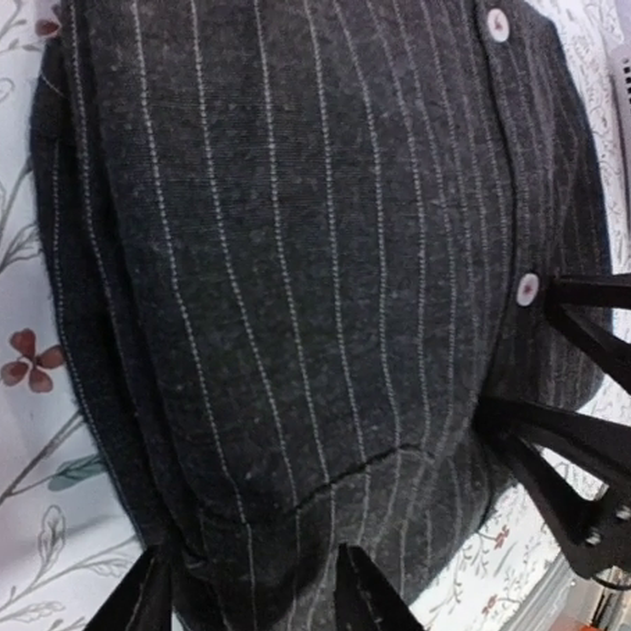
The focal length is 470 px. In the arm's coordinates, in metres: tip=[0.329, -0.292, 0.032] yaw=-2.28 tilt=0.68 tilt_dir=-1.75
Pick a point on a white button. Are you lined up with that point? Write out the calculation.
White button: pixel (499, 27)
Going straight down, the gripper lands at: (248, 562)
Error right in the image ~ 0.090 m
Error up in the image ~ 0.145 m
Image right, in the arm's axes = (cos(yaw), sin(yaw)) = (cos(-2.28), sin(-2.28)) = (-0.651, -0.759)
Image up, in the arm's axes = (-sin(yaw), cos(yaw)) = (0.759, -0.651)
Move = error right * image right + error up * image up = 0.090 * (-0.651, -0.759) + 0.145 * (0.759, -0.651) = (0.051, -0.163) m
Goal = tip + move = (0.329, -0.292) + (0.051, -0.163) = (0.380, -0.455) m
Length of the move = sqrt(0.051**2 + (-0.163)**2) = 0.171 m
Lined up (within 0.02 m)? 0.171 >= 0.02, so no
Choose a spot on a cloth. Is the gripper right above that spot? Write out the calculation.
Cloth: pixel (295, 228)
Going straight down, the gripper lands at: (248, 562)
Error right in the image ~ 0.010 m
Error up in the image ~ 0.071 m
Image right, in the arm's axes = (cos(yaw), sin(yaw)) = (cos(-2.28), sin(-2.28)) = (-0.651, -0.759)
Image up, in the arm's axes = (-sin(yaw), cos(yaw)) = (0.759, -0.651)
Move = error right * image right + error up * image up = 0.010 * (-0.651, -0.759) + 0.071 * (0.759, -0.651) = (0.047, -0.054) m
Goal = tip + move = (0.329, -0.292) + (0.047, -0.054) = (0.376, -0.346) m
Length of the move = sqrt(0.047**2 + (-0.054)**2) = 0.072 m
Lined up (within 0.02 m)? 0.072 >= 0.02, so no
